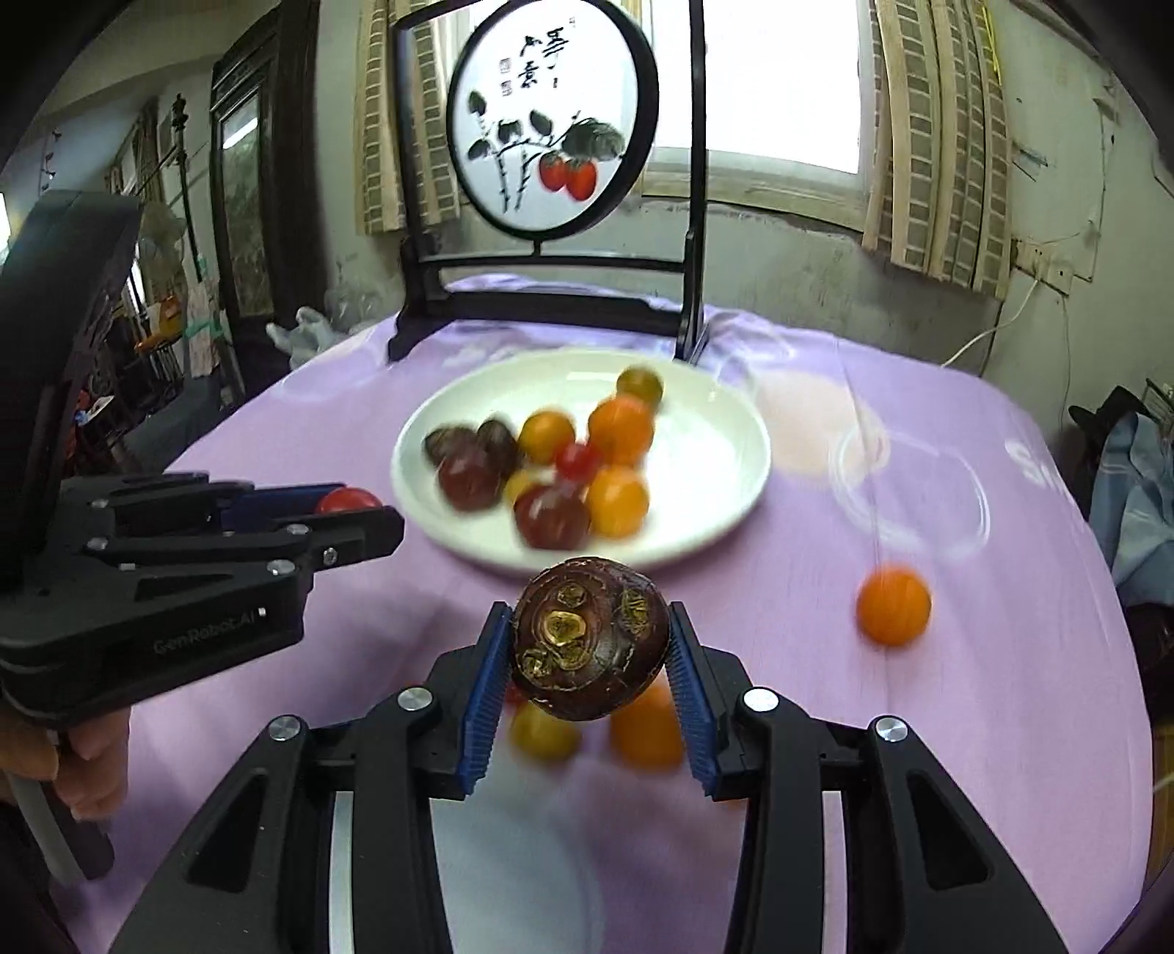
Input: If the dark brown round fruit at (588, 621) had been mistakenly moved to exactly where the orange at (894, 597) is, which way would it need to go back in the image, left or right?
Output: left
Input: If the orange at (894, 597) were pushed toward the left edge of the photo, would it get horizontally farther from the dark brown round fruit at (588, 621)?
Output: no
